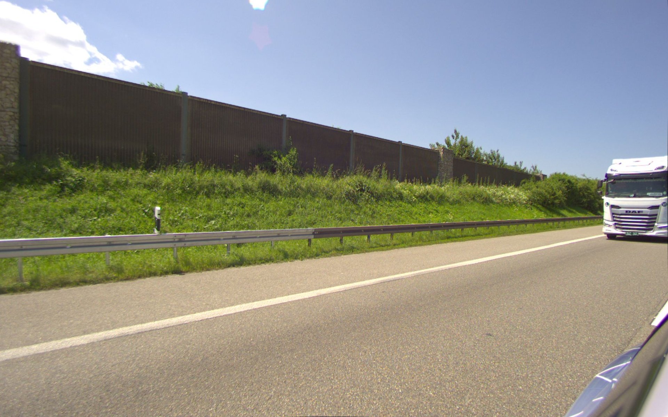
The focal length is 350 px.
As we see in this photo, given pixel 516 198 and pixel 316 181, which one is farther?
pixel 516 198

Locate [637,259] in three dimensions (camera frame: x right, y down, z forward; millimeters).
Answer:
(8765, 1506, 9835)

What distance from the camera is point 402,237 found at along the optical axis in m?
13.2

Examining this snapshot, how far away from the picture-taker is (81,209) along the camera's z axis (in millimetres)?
9867

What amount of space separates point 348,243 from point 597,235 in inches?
592

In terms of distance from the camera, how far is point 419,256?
33.1ft

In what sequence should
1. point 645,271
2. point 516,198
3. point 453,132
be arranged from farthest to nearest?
point 453,132 → point 516,198 → point 645,271

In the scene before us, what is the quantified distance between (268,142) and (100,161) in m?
7.14

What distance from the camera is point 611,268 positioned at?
8326mm

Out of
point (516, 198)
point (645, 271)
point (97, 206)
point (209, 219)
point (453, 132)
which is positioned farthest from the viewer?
point (453, 132)

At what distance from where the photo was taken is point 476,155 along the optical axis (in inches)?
1405

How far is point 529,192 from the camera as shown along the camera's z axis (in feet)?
111

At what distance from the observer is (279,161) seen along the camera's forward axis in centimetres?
1607

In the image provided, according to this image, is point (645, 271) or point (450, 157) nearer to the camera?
point (645, 271)

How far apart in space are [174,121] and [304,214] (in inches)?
254

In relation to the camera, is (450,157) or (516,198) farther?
(516,198)

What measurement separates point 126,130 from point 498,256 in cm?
1357

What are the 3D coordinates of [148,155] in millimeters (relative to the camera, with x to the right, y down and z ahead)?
(-7085, -1856, 13476)

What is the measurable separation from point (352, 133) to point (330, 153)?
231cm

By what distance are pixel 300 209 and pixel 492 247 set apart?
7.56 m

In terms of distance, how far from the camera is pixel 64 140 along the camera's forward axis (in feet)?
38.6

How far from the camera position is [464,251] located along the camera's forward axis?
36.4 feet

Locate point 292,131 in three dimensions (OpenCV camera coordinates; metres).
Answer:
(-1.91, -3.65, 18.00)
